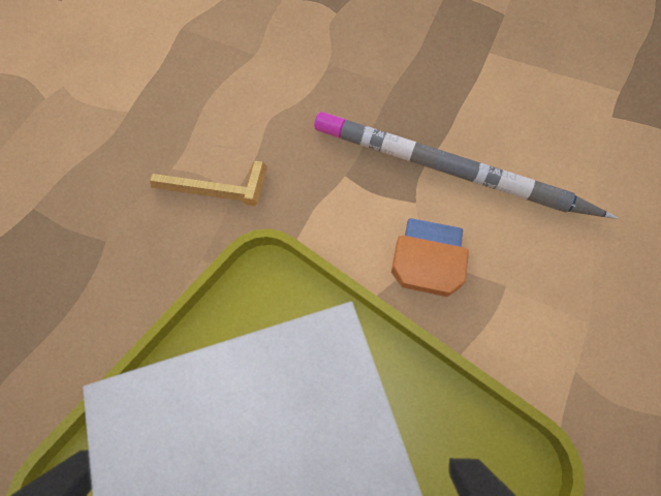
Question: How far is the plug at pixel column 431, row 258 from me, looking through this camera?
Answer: The camera is 18.7 centimetres from the plug at pixel column 431, row 258.

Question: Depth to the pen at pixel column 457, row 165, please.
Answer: The pen at pixel column 457, row 165 sits about 20.6 centimetres away.

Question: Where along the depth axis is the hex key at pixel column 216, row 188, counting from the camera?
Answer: Around 20.3 centimetres.

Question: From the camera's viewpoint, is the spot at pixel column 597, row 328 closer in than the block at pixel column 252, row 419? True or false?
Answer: False.

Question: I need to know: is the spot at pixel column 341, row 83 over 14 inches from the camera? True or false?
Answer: False.

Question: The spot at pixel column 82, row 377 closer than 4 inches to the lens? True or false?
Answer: False.

